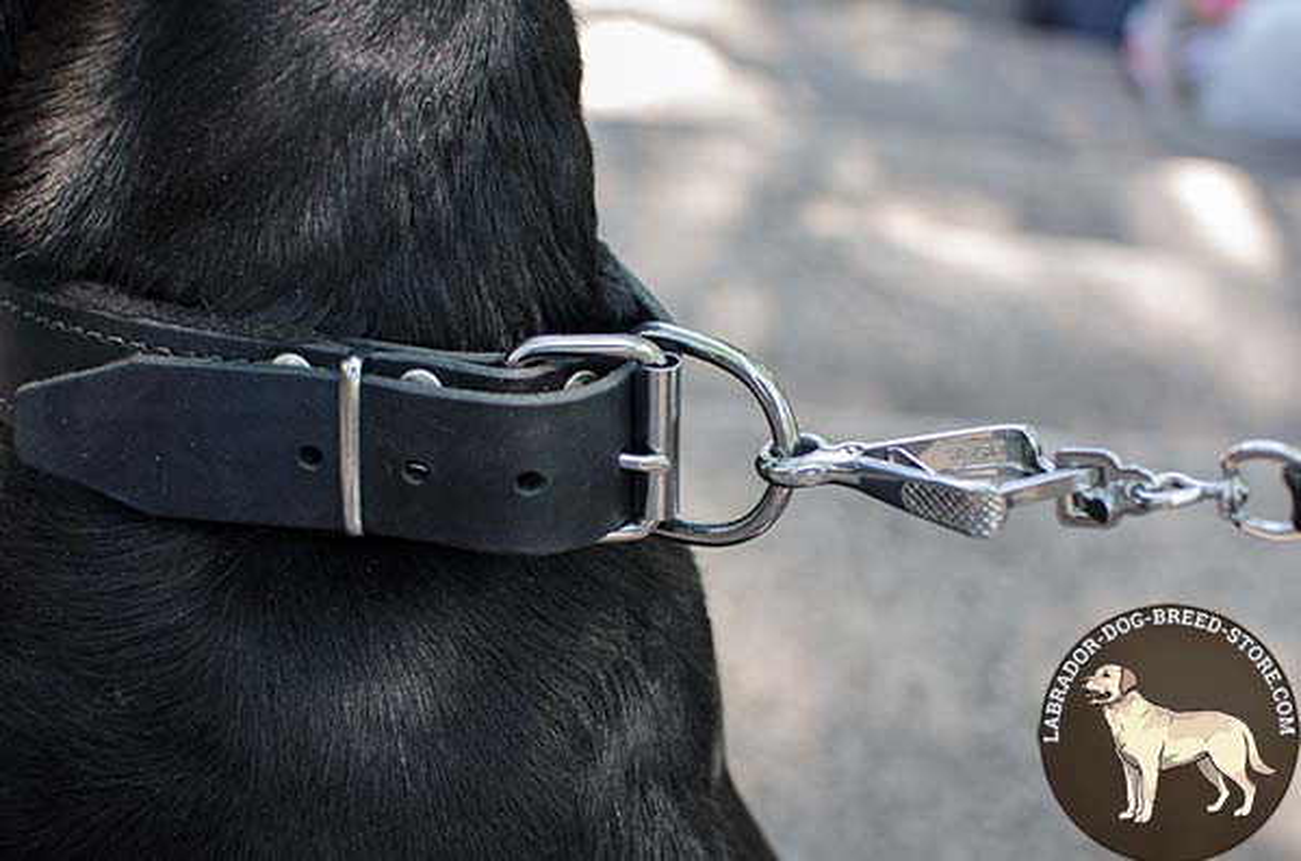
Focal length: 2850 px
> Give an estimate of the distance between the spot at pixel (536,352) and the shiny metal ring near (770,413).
5.8 cm
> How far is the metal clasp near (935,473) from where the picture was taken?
62.5 cm
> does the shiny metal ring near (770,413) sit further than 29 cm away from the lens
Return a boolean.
true
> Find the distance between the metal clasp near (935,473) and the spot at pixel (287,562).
14.2 cm
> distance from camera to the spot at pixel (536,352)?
60.5 cm
